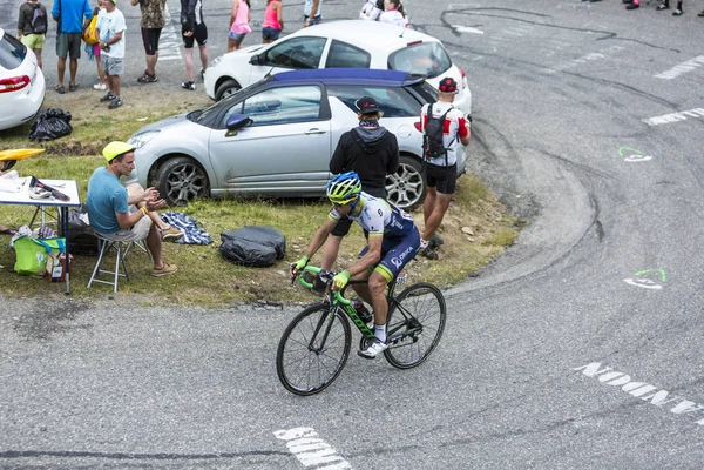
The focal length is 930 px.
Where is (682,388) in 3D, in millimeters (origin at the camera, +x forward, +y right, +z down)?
(7867, 2792, 1294)

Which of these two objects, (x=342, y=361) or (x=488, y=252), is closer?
(x=342, y=361)

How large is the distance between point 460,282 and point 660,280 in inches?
86.7

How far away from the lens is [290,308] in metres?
9.12

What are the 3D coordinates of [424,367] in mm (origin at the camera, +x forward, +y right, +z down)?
(8148, 632, 1156)

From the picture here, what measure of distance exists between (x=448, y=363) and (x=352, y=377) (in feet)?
3.07

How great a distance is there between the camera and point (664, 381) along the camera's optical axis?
314 inches

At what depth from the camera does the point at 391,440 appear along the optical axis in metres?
6.84

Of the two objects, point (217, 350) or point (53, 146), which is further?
point (53, 146)

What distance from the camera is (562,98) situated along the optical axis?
1680 cm

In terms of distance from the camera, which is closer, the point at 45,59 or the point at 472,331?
the point at 472,331

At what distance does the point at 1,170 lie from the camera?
8.95 meters

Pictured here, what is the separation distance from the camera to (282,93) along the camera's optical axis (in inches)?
454

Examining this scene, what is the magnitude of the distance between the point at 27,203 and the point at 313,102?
167 inches

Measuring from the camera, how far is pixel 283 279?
973 centimetres

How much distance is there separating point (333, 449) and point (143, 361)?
1.97 m

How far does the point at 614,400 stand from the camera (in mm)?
7605

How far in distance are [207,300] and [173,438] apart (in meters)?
2.59

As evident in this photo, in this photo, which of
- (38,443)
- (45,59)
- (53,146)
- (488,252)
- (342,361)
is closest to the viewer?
(38,443)

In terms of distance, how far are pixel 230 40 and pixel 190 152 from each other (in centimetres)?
620

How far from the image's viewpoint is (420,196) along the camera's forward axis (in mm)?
11781

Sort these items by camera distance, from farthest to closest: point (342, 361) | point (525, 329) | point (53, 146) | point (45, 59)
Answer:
point (45, 59) > point (53, 146) > point (525, 329) > point (342, 361)

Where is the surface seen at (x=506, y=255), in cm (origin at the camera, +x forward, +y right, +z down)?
(1120, 186, 25)
